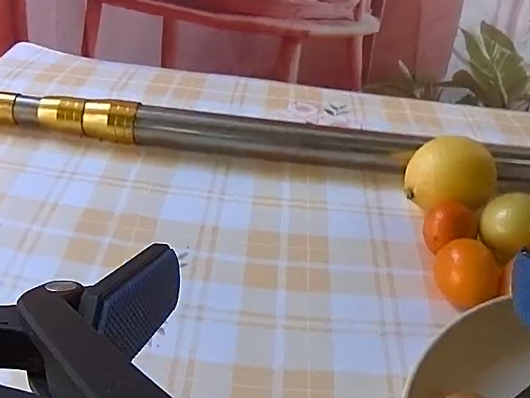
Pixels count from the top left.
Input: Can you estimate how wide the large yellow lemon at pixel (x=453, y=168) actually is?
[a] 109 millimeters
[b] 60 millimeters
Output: b
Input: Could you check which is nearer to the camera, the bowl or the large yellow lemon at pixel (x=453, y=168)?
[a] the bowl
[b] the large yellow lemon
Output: a
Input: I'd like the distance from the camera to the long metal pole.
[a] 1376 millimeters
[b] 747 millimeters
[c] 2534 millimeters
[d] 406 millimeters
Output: d
